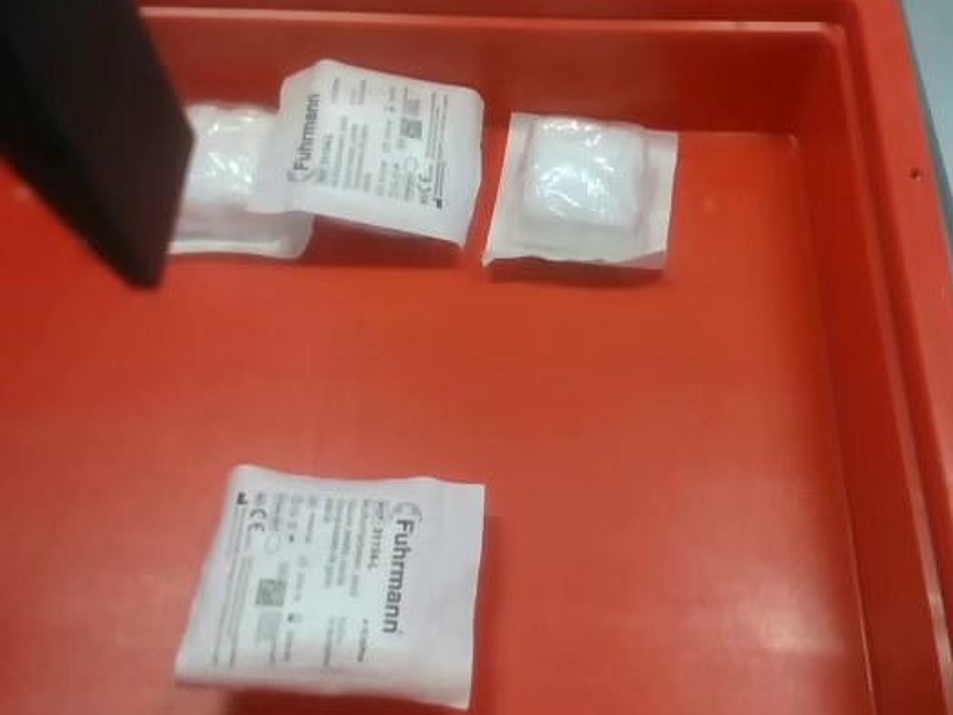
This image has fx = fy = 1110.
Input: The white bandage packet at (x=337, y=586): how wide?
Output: Roughly 8.4 centimetres
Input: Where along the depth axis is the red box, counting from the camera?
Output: Roughly 39.1 centimetres
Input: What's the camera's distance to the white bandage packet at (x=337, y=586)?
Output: Roughly 34.5 centimetres
